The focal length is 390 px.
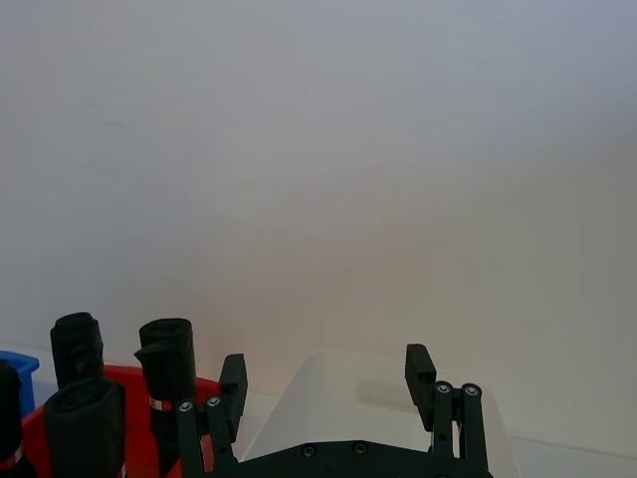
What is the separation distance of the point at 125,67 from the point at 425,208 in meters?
0.394

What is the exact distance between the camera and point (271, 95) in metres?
0.441

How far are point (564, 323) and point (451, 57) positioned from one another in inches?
12.34

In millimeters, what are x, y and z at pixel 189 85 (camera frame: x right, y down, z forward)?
(-150, -182, 459)

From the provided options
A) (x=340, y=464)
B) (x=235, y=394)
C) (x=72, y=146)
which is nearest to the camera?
(x=340, y=464)

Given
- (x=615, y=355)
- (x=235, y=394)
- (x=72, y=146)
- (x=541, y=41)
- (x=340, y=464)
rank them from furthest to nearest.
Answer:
(x=72, y=146)
(x=615, y=355)
(x=541, y=41)
(x=235, y=394)
(x=340, y=464)

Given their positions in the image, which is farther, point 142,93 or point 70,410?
point 142,93

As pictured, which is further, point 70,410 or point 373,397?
point 373,397

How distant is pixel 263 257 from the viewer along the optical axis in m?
0.492

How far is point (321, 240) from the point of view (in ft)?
1.541

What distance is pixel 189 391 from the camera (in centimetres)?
37.6

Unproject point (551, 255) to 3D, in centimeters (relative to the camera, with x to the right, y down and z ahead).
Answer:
(25.2, 1.7, 41.8)

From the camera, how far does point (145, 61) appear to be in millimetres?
463

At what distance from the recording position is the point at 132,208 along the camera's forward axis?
515 mm

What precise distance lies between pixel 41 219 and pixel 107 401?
1.308 feet

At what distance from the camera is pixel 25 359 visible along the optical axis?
1.514 ft

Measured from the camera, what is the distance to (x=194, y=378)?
38.4cm

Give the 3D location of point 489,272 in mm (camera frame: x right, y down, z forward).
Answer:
(192, 37, 437)

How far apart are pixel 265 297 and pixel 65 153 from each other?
328mm

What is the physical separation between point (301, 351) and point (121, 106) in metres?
0.384

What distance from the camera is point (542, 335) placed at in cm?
44.2

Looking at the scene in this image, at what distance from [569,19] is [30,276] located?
2.449ft

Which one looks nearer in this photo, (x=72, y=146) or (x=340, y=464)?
(x=340, y=464)
